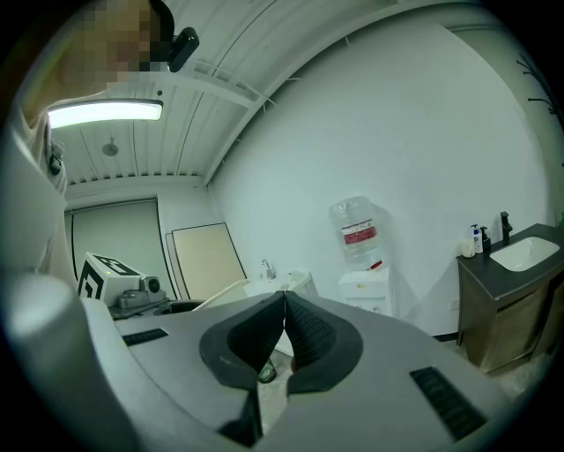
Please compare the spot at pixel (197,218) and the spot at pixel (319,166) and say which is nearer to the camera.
Going with the spot at pixel (319,166).
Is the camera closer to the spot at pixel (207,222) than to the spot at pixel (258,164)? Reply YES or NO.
NO
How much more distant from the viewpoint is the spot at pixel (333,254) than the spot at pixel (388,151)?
I'd say 0.36 m.
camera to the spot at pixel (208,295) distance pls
The camera is 1.51 m from the spot at pixel (208,295).
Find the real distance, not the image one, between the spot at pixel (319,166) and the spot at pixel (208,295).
Looks like 1.98 m.
